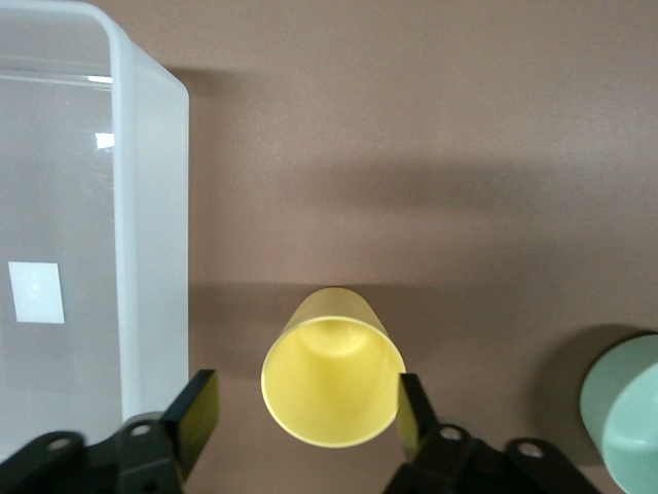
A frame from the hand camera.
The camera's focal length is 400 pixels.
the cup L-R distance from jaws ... 1.0 centimetres to the right
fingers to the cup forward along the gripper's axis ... 10.6 centimetres
